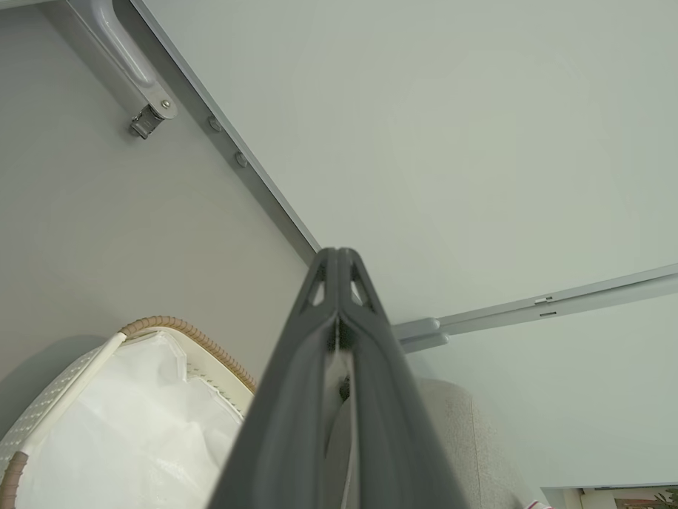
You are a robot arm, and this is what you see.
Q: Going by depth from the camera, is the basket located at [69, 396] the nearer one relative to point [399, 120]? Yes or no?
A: yes
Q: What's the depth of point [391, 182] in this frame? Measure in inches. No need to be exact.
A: 27in
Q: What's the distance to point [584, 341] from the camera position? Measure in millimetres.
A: 874mm
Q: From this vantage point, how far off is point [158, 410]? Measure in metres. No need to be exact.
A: 0.45m
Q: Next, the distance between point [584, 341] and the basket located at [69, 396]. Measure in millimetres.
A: 999mm
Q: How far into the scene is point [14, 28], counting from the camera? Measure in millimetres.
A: 453mm
